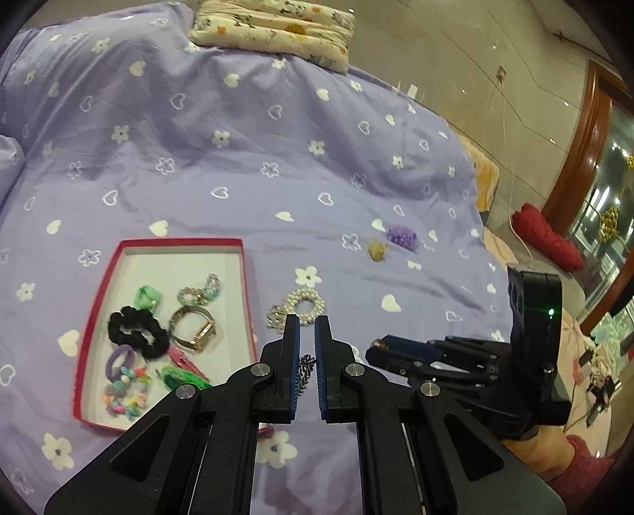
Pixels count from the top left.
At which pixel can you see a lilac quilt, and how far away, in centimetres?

x=246, y=166, 52.6 centimeters

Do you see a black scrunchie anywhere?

Yes.

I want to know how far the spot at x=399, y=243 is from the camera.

About 52.9 centimeters.

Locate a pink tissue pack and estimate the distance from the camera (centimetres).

I can't spot any pink tissue pack.

